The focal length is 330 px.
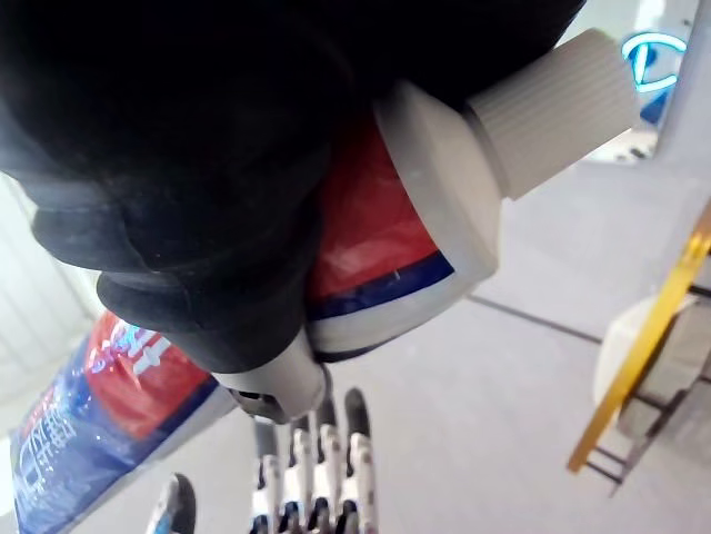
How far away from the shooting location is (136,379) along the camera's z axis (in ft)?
0.325

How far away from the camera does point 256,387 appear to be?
86mm

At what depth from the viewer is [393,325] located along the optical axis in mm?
81

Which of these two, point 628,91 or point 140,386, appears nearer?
point 628,91

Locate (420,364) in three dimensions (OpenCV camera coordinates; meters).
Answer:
(0.163, 0.187, 0.741)

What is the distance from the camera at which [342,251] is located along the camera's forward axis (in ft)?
0.247

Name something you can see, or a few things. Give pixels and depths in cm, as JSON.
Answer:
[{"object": "white ribbed cap", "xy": [556, 99], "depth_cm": 6.9}]

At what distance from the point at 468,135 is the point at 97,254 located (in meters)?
0.072

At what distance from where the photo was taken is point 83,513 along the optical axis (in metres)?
0.130

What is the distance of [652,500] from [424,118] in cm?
69.2

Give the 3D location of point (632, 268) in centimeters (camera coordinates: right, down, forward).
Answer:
(32.8, -1.2, 38.6)

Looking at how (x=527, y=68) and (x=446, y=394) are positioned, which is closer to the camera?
(x=527, y=68)

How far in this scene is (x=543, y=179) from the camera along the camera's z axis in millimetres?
76

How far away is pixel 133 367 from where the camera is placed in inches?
3.84

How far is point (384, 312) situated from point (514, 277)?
1.585 feet

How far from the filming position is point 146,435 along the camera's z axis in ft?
0.352

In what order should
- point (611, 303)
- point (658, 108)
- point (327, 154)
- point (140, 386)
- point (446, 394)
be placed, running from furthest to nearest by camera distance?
point (446, 394) > point (611, 303) > point (658, 108) > point (140, 386) > point (327, 154)

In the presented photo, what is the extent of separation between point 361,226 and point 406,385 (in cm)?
80.0
